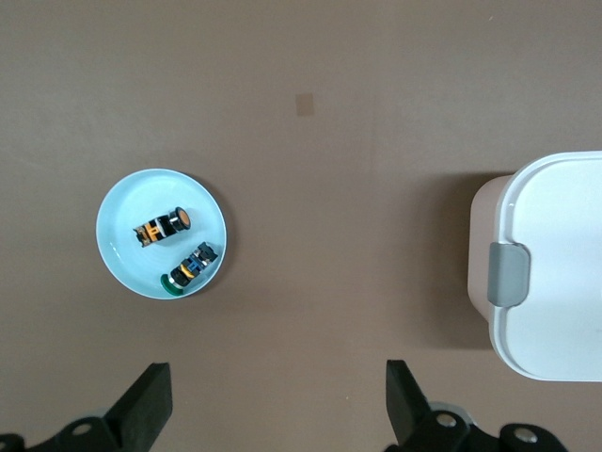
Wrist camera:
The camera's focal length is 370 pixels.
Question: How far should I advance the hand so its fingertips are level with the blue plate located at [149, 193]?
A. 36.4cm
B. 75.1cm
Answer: A

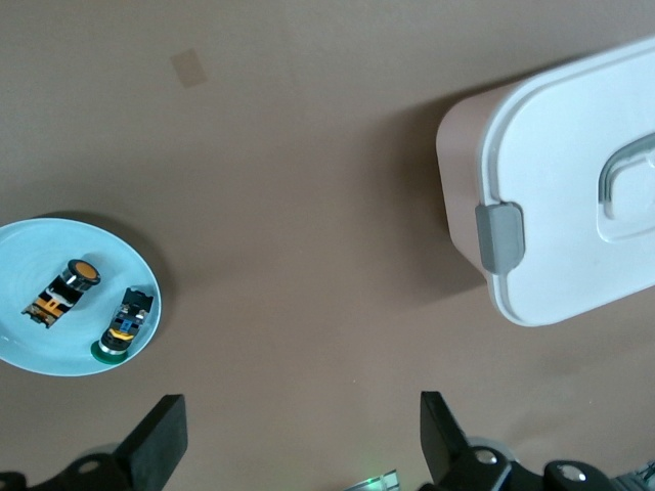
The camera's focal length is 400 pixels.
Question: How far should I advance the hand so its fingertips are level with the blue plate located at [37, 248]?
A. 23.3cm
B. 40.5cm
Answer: A

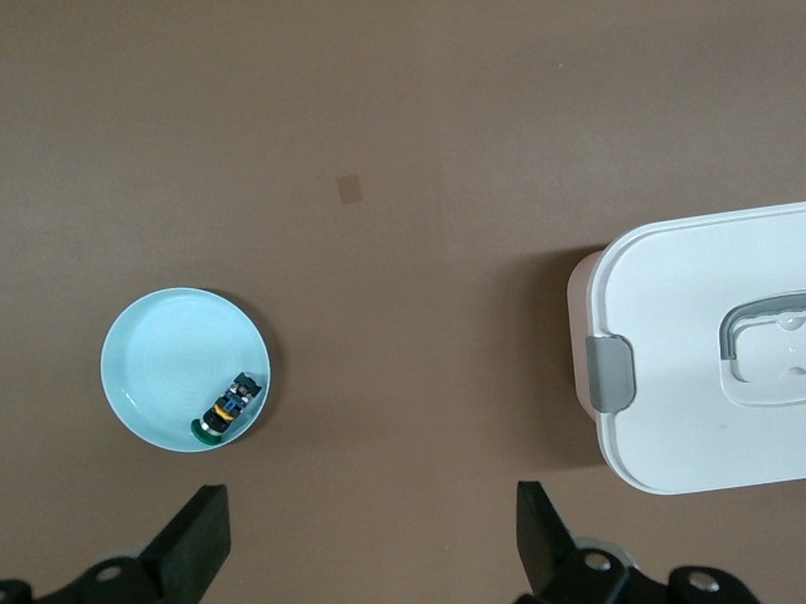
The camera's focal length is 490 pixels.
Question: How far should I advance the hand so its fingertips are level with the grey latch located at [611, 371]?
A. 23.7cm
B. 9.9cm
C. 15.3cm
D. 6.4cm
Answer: A

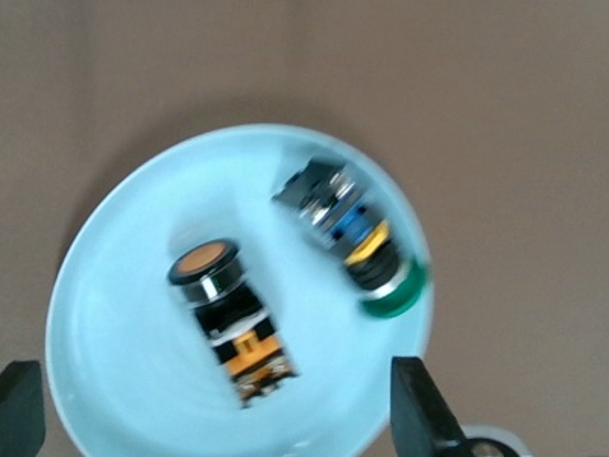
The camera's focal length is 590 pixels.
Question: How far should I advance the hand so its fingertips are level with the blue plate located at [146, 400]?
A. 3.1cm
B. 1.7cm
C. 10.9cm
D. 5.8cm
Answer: C

